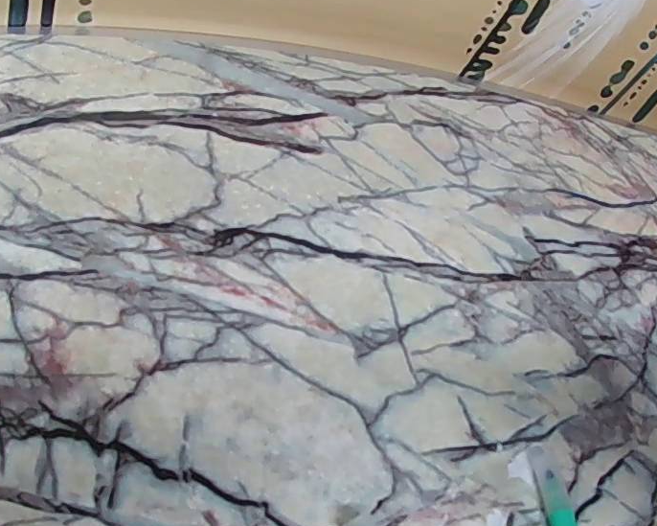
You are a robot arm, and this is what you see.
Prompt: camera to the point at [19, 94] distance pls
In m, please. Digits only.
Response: 0.388

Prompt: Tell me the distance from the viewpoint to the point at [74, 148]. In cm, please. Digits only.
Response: 37.5

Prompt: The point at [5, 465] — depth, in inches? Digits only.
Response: 9.7

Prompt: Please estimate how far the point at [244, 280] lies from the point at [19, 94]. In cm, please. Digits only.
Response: 20.9

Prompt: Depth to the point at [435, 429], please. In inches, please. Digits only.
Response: 13.5

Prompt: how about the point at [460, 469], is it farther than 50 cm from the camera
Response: no

